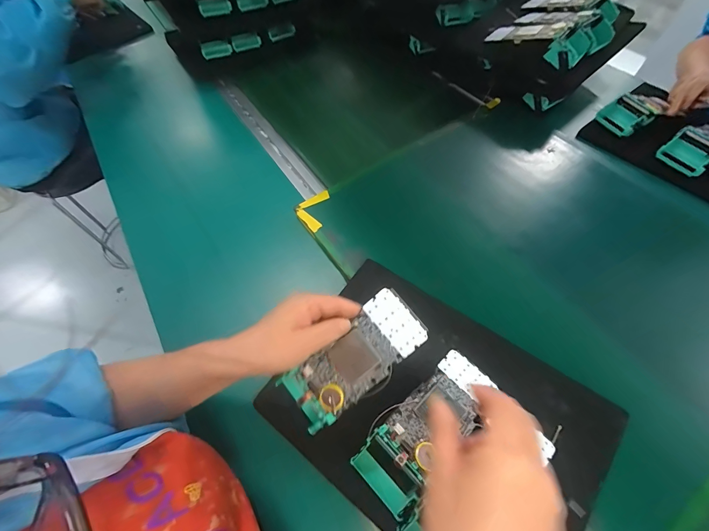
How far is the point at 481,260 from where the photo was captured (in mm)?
661

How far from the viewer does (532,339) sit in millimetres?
639

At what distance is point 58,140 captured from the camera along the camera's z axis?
897mm

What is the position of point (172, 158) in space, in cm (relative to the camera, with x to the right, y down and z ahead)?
(-61.6, -36.4, 109.9)

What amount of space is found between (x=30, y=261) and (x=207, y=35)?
1194 millimetres

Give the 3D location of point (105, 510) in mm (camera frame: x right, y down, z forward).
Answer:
(-170, 168, 221)

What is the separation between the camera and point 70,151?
0.938m

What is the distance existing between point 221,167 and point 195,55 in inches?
14.46

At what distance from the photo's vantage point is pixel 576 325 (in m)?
0.607

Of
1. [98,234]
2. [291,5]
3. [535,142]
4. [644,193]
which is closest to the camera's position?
[644,193]

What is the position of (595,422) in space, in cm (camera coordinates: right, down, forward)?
(25.2, 16.5, 34.0)

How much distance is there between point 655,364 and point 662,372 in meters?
0.015

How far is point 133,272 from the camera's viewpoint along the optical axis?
4.839ft

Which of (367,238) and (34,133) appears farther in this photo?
(34,133)

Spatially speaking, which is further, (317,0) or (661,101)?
(317,0)

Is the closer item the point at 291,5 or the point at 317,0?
the point at 291,5

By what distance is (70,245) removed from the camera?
131.2 centimetres

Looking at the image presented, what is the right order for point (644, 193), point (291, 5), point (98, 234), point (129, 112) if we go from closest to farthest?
point (644, 193)
point (291, 5)
point (129, 112)
point (98, 234)

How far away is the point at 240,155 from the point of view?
1090 mm

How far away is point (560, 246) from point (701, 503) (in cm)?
41.0

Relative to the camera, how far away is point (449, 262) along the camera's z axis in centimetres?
66.6

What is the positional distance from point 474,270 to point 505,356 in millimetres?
301

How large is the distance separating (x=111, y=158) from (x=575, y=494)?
4.323 ft
